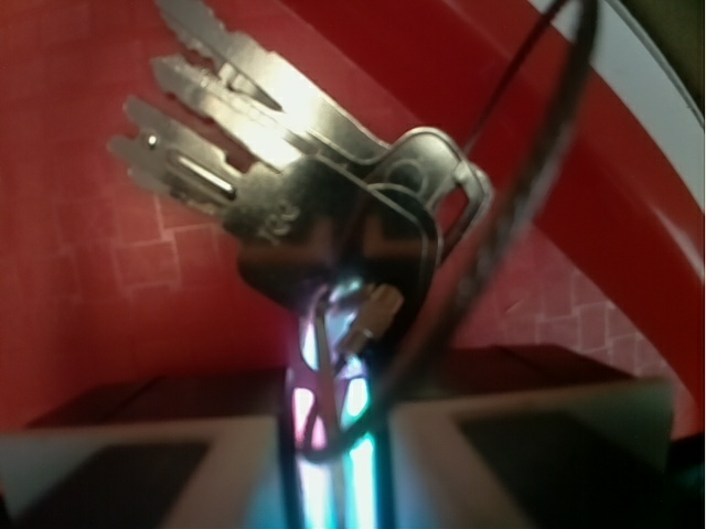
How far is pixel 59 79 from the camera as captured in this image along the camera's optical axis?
47 millimetres

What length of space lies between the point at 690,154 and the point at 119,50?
0.120 metres

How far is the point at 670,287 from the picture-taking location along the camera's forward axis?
6.3cm

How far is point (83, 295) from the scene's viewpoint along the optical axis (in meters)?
0.051

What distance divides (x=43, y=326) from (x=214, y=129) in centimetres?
3.8

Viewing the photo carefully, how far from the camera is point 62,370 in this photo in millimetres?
52

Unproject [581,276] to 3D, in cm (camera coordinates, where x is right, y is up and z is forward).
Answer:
(5.0, -0.1, 7.1)

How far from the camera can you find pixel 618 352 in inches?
2.96

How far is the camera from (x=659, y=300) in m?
0.067

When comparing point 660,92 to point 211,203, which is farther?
point 660,92

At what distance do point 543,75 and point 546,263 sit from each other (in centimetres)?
3.4

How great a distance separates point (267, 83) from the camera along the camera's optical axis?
53 mm

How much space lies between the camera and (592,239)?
0.213 ft

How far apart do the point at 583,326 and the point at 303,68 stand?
7.2 cm

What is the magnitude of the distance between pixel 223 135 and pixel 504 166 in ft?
0.156

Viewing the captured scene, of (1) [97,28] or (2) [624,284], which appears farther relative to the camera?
(2) [624,284]

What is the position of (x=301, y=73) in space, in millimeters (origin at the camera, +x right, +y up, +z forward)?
(-5, 30, 54)

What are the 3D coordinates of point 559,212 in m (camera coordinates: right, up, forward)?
(0.041, 0.010, 0.064)

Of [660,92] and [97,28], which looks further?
[660,92]

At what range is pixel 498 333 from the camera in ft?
0.223
